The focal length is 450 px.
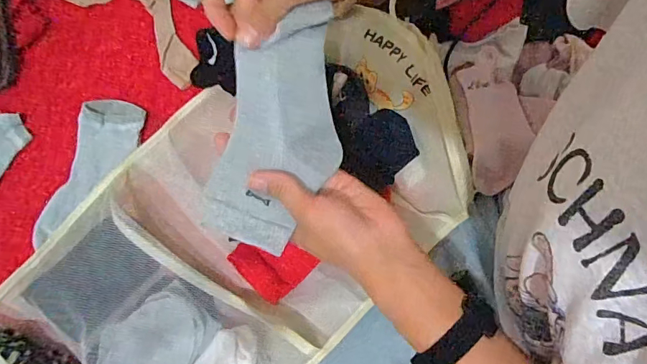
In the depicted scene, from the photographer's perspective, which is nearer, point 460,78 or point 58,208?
point 460,78

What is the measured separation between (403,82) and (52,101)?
0.451 m

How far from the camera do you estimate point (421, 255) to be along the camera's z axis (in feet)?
1.177

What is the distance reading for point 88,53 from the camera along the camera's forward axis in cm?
64.3

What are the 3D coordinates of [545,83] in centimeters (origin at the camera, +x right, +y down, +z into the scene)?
(27.4, -12.1, 53.4)

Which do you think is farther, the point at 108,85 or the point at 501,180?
the point at 108,85

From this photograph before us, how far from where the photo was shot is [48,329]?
20.88 inches

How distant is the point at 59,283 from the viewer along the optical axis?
535mm

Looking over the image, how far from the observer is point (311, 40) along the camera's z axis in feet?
1.270

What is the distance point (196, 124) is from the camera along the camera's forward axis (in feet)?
1.910

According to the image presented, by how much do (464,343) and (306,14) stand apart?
295mm

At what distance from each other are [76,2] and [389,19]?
0.426 m

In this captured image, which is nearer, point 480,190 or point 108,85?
point 480,190

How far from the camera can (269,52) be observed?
0.395 meters

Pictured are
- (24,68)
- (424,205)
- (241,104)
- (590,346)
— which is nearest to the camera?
(590,346)

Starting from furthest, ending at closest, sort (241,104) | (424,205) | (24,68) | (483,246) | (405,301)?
(24,68) → (424,205) → (483,246) → (241,104) → (405,301)

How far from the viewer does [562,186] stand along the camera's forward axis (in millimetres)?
230

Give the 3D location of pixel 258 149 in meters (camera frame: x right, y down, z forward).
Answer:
(-0.053, -0.027, 0.390)

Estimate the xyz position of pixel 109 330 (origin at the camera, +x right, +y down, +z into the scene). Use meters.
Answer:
(-0.230, 0.162, 0.508)

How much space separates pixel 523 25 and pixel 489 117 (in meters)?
0.141

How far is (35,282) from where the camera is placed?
0.535 m

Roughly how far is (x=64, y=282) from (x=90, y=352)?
8.6 centimetres

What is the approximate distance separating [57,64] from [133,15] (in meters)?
0.117
